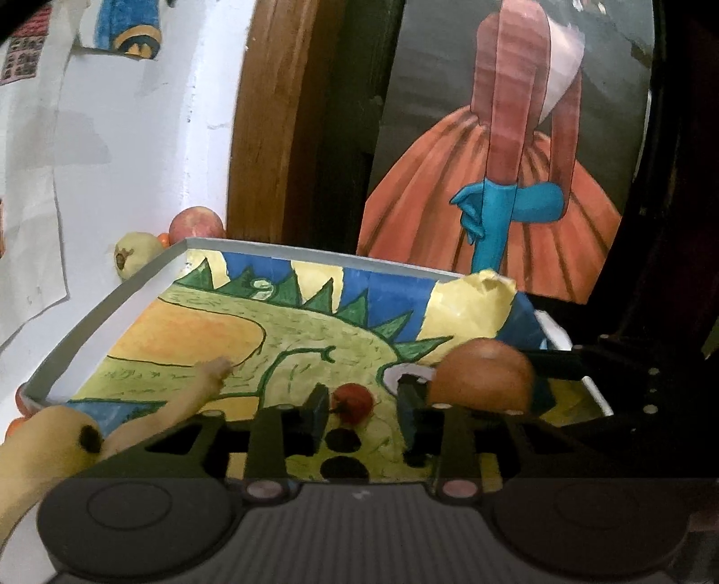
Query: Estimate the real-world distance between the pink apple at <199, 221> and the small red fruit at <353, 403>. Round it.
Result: around 28 cm
